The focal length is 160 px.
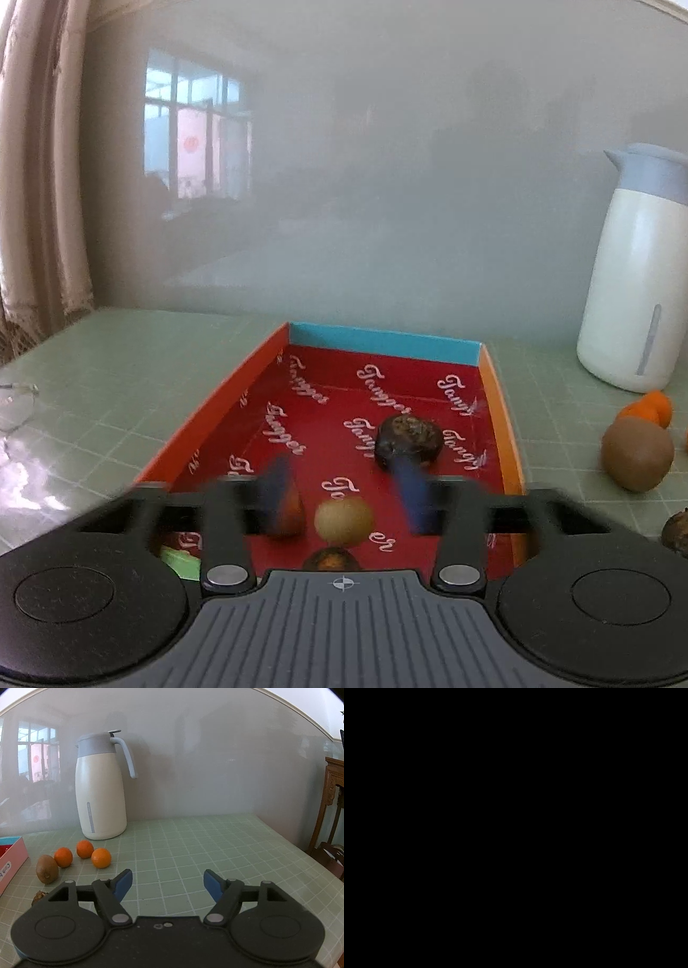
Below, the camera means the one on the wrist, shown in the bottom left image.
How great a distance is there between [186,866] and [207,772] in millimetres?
336

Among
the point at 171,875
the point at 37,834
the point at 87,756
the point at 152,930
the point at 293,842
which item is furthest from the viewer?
the point at 293,842

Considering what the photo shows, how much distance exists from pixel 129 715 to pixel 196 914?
51.9 centimetres

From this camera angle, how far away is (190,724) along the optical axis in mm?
413

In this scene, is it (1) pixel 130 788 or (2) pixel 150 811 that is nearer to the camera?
(1) pixel 130 788

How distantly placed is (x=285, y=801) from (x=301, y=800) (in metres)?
0.150

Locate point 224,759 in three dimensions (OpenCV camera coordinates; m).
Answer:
(0.187, -0.254, 0.475)

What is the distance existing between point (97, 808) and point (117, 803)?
2.00 inches

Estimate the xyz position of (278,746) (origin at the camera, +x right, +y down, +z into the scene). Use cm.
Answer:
(45.6, -36.5, 47.3)

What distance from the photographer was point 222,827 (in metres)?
0.452

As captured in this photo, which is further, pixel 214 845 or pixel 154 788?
pixel 154 788

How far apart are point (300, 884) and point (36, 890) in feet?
1.655

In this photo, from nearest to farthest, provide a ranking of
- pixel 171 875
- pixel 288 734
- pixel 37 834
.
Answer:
1. pixel 171 875
2. pixel 37 834
3. pixel 288 734

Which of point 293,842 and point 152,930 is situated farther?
point 293,842

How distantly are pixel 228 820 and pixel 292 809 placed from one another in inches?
17.31

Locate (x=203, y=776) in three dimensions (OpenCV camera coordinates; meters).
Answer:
(0.115, -0.191, 0.491)

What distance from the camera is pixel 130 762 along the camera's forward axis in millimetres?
340

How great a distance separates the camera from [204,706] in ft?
1.274

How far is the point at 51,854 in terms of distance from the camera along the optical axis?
0.320 metres

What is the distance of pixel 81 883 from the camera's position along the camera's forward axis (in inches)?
9.76

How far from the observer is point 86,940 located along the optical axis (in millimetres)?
40

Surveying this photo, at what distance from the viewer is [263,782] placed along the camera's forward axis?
533mm

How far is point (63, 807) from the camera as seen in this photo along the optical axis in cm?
45.4
